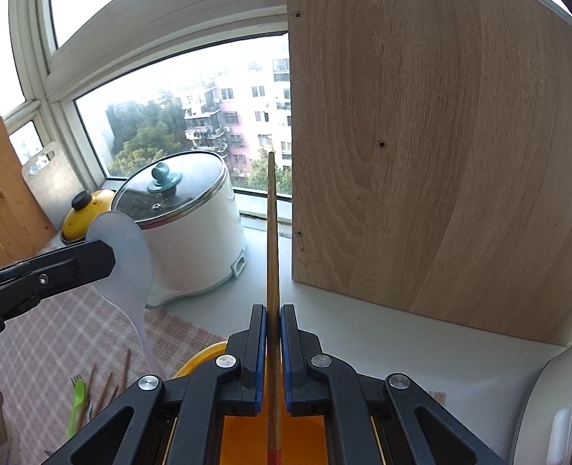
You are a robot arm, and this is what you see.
What's the depth of the translucent white spoon at (125, 257) in this frame? Measure in m.
Answer: about 0.104 m
Which is the more distant of the wooden board at (442, 158) and the surface at (139, 257)?
Answer: the wooden board at (442, 158)
Can you see whether the surface at (442, 262) or the surface at (322, 330) is farther from the camera?
Answer: the surface at (322, 330)
